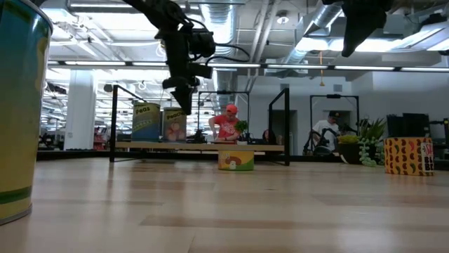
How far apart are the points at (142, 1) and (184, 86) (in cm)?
22.6
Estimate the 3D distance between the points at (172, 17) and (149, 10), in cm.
5.6
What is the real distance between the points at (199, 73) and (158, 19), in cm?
16.3
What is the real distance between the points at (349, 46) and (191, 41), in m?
0.376
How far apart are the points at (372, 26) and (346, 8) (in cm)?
5.6
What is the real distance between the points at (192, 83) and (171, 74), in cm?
11.4
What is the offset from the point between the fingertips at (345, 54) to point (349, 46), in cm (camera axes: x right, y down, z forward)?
-0.1, -0.9, -1.2
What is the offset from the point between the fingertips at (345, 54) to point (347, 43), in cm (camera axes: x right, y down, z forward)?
-0.3, -1.5, -1.3
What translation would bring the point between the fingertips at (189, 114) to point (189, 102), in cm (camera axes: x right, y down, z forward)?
0.4, -2.9, -1.5
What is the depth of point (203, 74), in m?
0.581
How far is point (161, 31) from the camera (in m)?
0.553
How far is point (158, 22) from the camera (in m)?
0.574
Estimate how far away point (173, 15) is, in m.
0.555
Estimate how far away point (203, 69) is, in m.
0.578
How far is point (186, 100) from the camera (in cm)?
60.4
